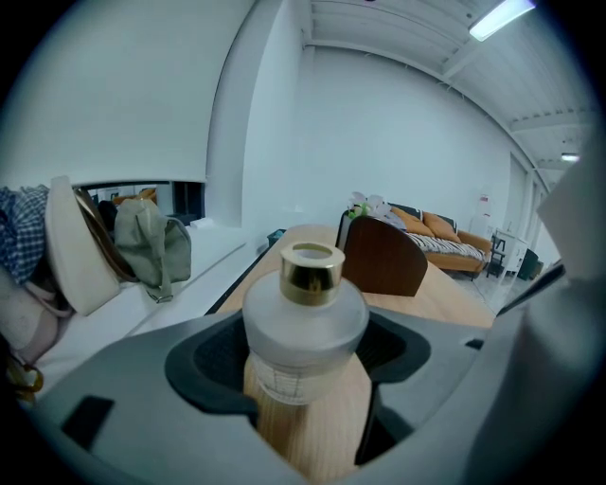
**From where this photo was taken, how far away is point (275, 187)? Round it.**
112 centimeters

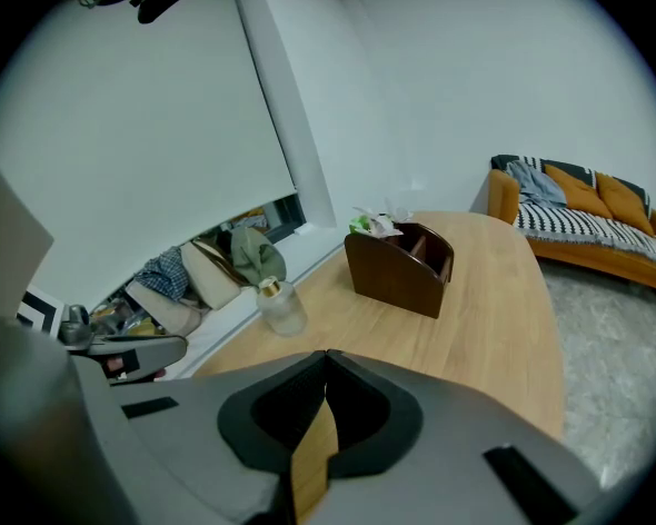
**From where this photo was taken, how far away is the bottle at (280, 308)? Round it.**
25 centimeters

